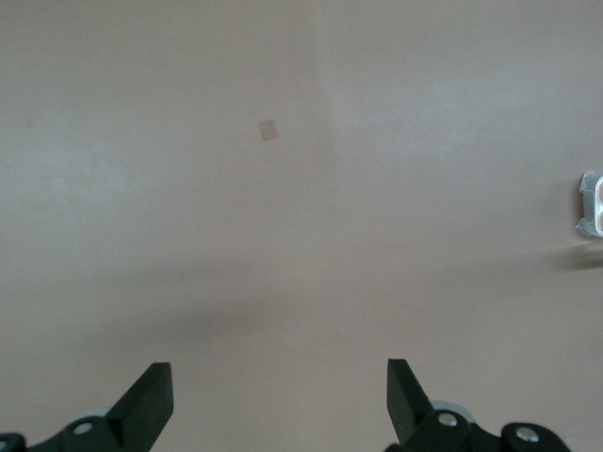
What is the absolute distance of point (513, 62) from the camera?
0.542 metres

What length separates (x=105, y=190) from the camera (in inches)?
22.28

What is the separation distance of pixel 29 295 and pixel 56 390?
165mm

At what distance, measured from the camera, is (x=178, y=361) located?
1.954 feet

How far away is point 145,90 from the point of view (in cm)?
54.9

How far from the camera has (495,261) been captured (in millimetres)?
576

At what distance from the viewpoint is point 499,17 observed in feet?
1.755

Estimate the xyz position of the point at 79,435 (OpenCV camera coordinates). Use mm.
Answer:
(-62, 57, 100)

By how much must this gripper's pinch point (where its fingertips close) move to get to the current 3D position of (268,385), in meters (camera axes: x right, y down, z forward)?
(-0.050, 0.194, 0.435)

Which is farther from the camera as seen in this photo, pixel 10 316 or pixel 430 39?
pixel 10 316

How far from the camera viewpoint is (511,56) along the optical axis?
54.1 centimetres

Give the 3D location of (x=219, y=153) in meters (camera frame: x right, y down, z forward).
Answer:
(-0.131, -0.118, 0.559)

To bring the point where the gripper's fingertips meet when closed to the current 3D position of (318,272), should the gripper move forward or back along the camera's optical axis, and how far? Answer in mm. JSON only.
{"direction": "forward", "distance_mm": 414}

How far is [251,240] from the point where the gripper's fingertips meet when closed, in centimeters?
41.8

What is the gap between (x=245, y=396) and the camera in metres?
0.602

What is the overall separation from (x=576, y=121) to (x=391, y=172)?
0.291 m

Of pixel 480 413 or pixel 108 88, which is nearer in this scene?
pixel 108 88

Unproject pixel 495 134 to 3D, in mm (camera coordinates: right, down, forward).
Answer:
(291, -147, 554)

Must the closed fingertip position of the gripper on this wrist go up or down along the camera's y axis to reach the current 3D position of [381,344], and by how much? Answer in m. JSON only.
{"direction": "down", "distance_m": 0.123}

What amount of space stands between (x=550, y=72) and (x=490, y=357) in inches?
17.86

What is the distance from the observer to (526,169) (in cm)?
56.0

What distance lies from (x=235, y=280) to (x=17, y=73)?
0.452m

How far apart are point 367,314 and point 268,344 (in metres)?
0.167

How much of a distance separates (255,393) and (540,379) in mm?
470

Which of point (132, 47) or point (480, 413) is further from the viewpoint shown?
point (480, 413)
